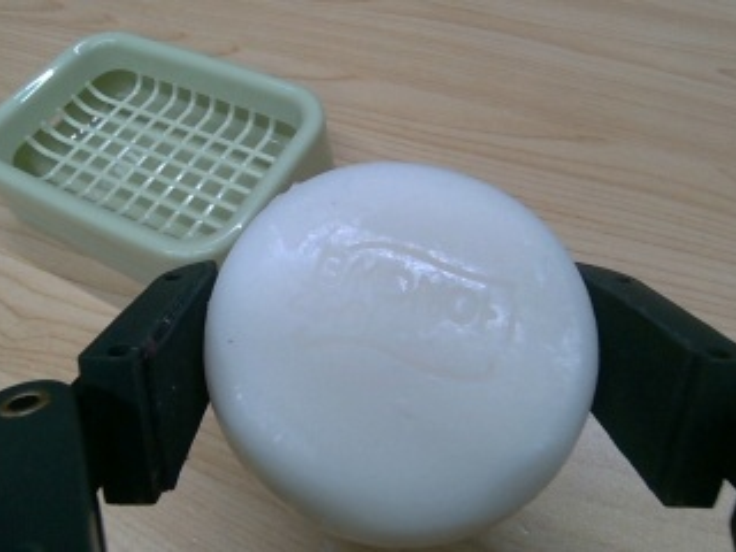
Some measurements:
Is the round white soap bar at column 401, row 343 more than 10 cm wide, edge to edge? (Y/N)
N
